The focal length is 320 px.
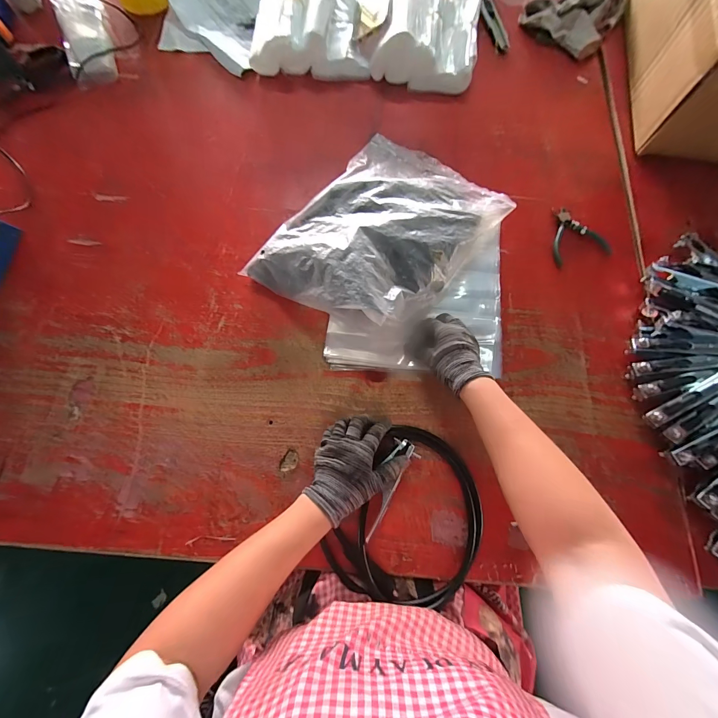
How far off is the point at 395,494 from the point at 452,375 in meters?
0.181

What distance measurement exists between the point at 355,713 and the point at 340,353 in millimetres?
380

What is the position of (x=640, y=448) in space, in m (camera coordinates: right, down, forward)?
(0.400, 0.128, 0.461)

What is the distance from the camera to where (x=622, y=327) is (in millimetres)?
511

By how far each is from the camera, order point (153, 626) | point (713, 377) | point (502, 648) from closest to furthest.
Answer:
point (153, 626) < point (502, 648) < point (713, 377)

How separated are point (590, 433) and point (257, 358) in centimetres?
50.2

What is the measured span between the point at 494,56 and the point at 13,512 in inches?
44.85

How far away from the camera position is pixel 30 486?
436mm

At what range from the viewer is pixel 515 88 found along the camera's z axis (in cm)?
65.2

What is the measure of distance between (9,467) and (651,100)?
117.6 cm

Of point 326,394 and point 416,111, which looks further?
point 416,111

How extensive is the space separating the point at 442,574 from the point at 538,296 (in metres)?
0.436

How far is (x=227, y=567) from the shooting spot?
0.327 meters

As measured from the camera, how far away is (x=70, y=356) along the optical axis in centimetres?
48.4

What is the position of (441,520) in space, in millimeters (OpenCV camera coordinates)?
(112, 218, 438)

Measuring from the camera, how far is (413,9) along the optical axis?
60.3cm

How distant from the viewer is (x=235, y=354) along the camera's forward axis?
49.7 cm

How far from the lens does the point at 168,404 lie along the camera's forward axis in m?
0.475

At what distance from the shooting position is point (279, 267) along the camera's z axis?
0.494 meters

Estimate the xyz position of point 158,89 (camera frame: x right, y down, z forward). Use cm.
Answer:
(-39.6, -53.0, 63.8)

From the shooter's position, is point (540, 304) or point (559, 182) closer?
point (540, 304)

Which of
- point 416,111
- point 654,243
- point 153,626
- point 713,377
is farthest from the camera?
point 416,111

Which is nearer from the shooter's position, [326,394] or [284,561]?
[284,561]
